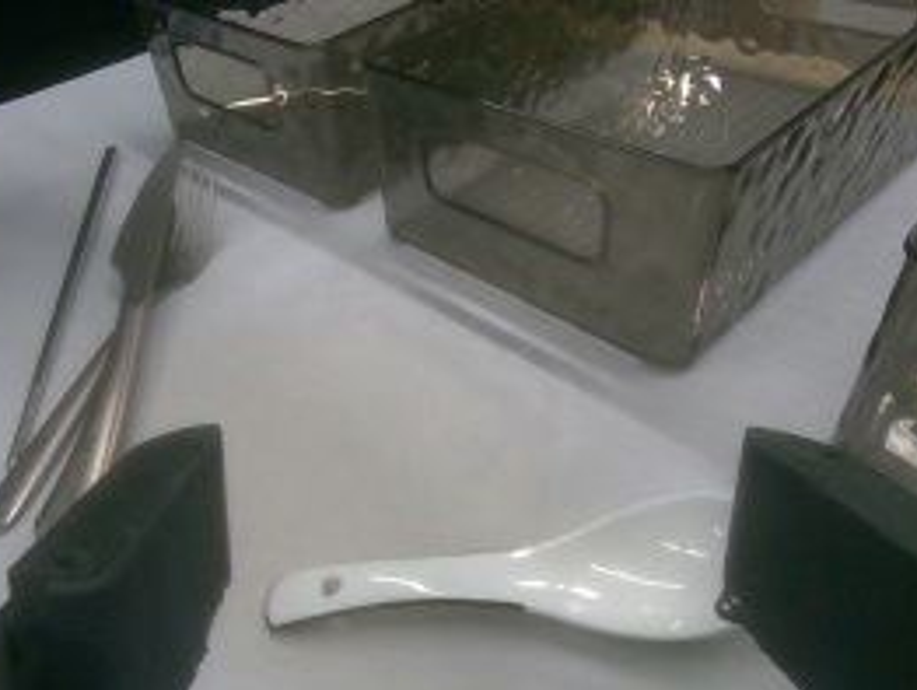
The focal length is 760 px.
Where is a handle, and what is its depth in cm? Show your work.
Position in the image: (334, 586)
Opposite edges: (269, 598), (513, 576)
Span in the image = √((513 - 269)² + (598 - 576)²) = 245 px
True span ≈ 6.7 cm
Depth = focal length × true span / span in the image = 760 × 6.7 / 245 = 20.8 cm
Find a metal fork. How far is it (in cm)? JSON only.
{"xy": [190, 236], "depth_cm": 35.0}
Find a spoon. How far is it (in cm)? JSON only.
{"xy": [624, 579], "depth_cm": 21.1}
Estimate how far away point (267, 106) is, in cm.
35.2
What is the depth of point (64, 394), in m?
0.287
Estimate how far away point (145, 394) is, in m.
0.282
